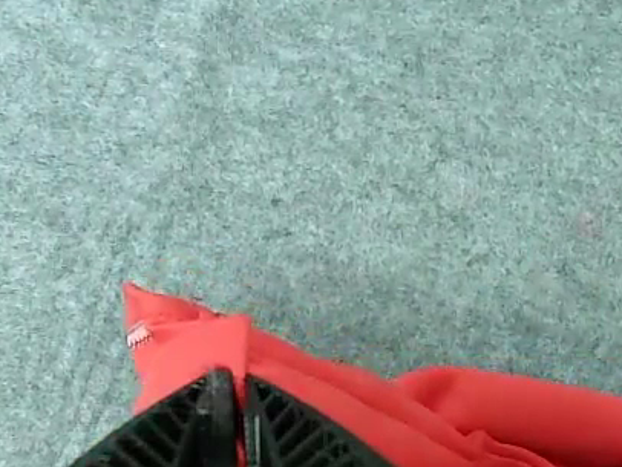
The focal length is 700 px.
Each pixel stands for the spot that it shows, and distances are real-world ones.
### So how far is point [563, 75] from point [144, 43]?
~7.1in

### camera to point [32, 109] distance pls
~11.1in

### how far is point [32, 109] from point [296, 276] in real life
~5.0in

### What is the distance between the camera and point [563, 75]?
~12.4in

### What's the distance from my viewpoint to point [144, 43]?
~11.7in

